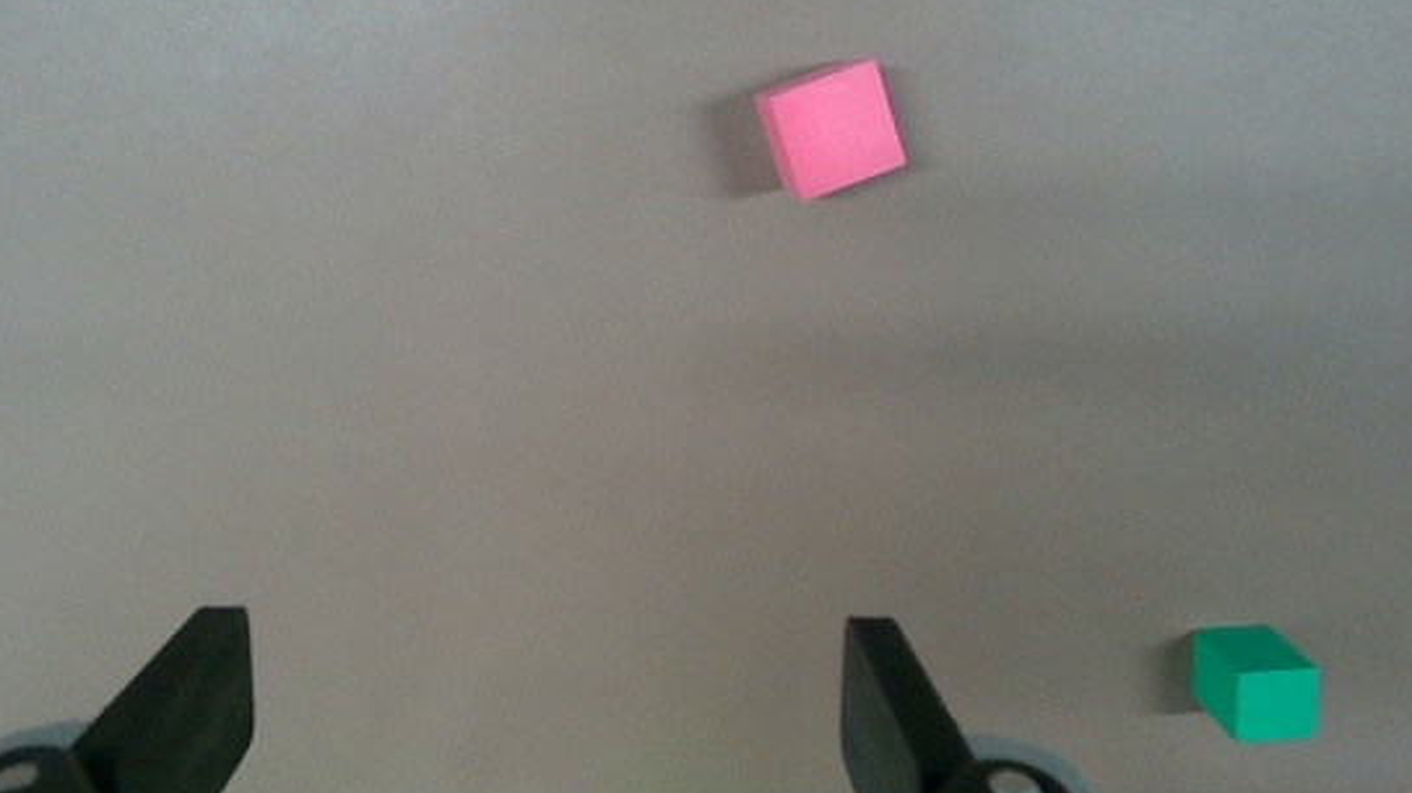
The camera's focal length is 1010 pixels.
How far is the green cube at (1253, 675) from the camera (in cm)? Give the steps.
Actual size: about 7.3 cm
Edge pixels: (1253, 625), (1253, 742)
Size in the image = 742 - 625 = 117 px
Distance from the camera = focal length * actual size / size in the image = 1010 * 7.3 / 117 = 63.0 cm
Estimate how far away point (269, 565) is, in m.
0.667
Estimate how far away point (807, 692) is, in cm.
68.1
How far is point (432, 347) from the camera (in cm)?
63.3
